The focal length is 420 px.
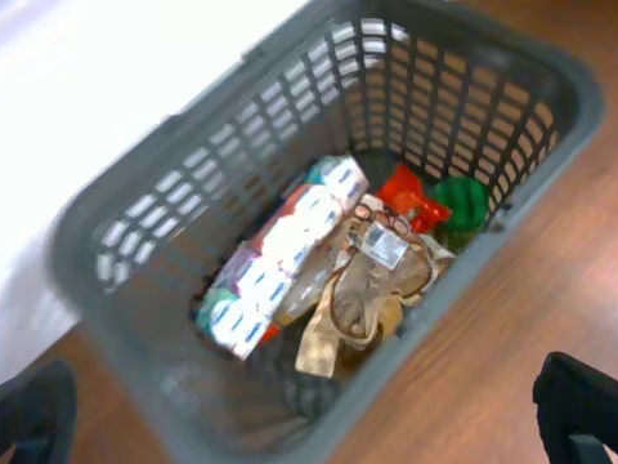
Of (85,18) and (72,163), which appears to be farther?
(72,163)

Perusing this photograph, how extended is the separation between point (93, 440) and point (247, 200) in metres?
0.384

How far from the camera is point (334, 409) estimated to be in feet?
0.878

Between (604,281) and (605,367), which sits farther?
(604,281)

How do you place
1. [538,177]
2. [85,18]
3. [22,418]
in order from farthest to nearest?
[85,18], [538,177], [22,418]

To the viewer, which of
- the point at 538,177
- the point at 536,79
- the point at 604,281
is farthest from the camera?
the point at 604,281

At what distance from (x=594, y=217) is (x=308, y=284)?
406 mm

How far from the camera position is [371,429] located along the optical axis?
50.2 cm

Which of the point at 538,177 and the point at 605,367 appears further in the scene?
the point at 605,367

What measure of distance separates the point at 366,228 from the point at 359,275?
0.180 ft

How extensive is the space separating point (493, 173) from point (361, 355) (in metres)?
0.266

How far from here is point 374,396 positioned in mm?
268

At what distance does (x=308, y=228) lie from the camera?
1.644 feet

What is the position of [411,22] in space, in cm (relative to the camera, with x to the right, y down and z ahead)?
(10.8, -22.0, 43.4)

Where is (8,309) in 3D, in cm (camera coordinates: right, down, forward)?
(-38.1, 9.9, 54.1)

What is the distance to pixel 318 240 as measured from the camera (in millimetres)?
508

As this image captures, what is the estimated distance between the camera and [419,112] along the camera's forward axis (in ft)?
1.703

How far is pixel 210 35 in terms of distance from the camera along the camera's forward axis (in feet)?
1.647

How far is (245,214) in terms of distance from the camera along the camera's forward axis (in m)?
0.541

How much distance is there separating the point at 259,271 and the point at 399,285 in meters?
0.160

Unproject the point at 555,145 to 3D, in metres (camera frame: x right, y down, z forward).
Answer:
(0.190, -0.067, 0.312)

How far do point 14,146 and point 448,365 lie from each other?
1.775ft

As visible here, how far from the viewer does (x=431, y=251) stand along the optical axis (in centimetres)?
47.4
